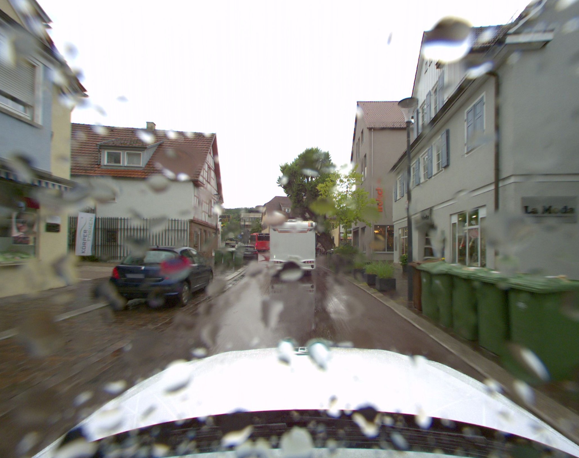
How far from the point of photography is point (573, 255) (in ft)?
20.5

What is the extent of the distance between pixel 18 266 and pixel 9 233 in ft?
7.01

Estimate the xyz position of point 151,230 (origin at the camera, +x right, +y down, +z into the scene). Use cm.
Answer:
(-934, 18, 1903)

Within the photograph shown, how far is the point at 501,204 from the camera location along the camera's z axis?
695 cm

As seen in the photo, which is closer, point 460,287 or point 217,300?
point 460,287

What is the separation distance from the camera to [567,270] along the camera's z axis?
624cm

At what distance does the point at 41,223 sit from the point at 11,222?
816 mm

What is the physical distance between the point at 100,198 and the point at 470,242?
2129 cm

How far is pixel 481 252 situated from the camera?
817 cm

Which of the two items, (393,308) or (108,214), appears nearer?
(393,308)

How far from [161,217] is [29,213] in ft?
37.9

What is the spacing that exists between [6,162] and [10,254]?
95.9 inches

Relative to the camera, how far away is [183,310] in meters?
6.44

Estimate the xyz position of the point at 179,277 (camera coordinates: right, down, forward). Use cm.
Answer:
(-261, 115, 660)

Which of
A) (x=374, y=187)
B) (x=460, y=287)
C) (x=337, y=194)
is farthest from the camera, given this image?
(x=374, y=187)

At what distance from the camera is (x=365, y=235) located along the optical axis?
26.9 m

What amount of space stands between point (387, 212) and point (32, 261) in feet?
72.4

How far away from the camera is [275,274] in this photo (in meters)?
13.0

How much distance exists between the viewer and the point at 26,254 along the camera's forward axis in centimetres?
786

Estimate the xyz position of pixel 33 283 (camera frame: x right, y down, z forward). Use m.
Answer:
(-7.19, 1.54, 7.98)

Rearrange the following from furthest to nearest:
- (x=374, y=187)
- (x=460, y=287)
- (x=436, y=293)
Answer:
1. (x=374, y=187)
2. (x=436, y=293)
3. (x=460, y=287)

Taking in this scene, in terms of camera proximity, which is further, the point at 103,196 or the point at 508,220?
the point at 103,196

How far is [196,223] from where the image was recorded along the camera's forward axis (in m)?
20.4
